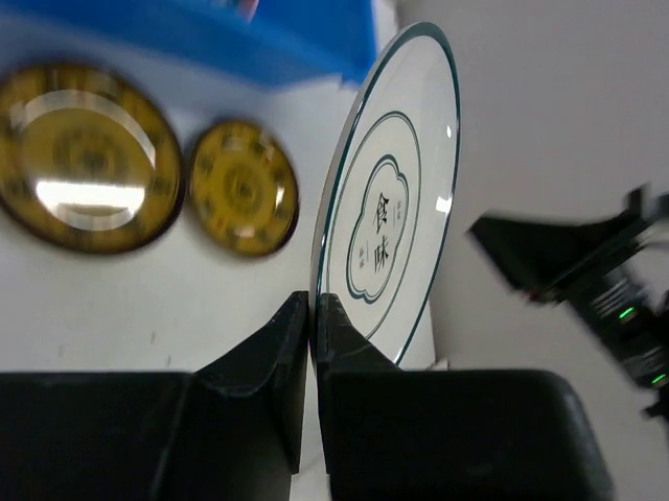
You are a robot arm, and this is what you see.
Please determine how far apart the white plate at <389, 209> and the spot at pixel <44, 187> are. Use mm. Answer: Looks like 247 mm.
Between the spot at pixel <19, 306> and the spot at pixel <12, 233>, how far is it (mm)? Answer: Looks like 49 mm.
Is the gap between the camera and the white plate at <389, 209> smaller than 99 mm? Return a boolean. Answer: false
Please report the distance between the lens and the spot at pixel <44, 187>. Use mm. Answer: Close to 285 mm.
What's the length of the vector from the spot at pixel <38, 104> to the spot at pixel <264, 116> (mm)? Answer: Roughly 230 mm in a straight line.
